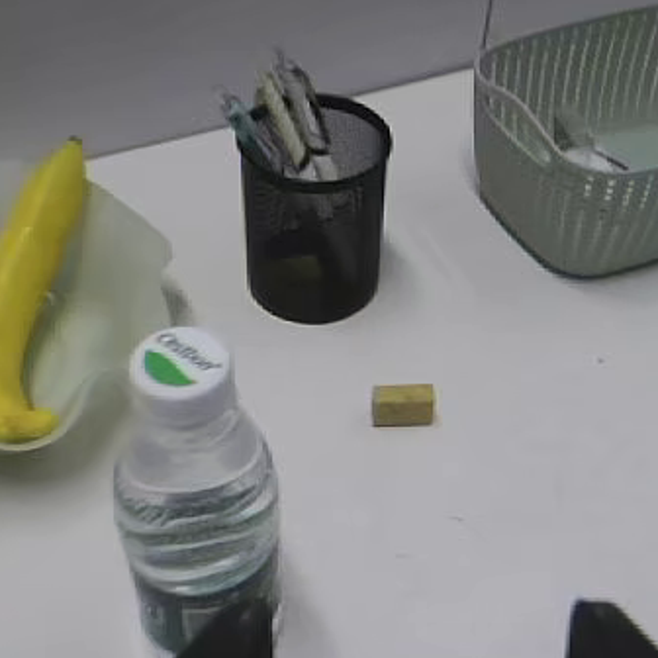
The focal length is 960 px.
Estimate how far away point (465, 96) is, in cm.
71.4
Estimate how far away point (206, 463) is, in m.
0.315
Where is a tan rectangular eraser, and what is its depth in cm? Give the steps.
Pixel: (402, 406)
Opposite edges: (373, 405), (433, 405)
Size in the image = 433 - 373 = 60 px
True size ≈ 3.1 cm
Distance = focal length * true size / size in the image = 960 * 3.1 / 60 = 49.6 cm
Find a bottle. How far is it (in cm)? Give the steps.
Pixel: (192, 476)
Opposite edges: (116, 507), (272, 467)
Size in the image = sqrt((272 - 116)^2 + (507 - 467)^2) = 161 px
True size ≈ 5.5 cm
Distance = focal length * true size / size in the image = 960 * 5.5 / 161 = 32.8 cm
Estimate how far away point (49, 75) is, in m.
0.589
